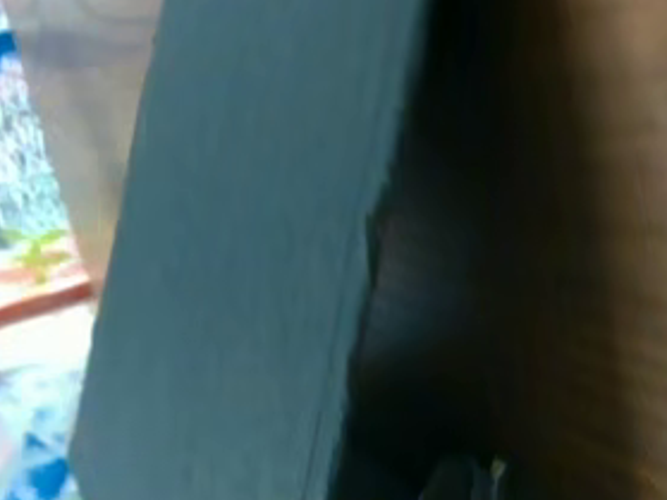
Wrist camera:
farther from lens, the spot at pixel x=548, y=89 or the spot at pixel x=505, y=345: the spot at pixel x=505, y=345
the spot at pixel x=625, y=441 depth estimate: 12.9cm
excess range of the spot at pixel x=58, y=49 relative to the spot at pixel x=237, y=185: 46.8cm
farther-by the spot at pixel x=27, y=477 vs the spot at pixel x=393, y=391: 88.8cm
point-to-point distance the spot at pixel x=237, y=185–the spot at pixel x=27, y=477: 105.7cm
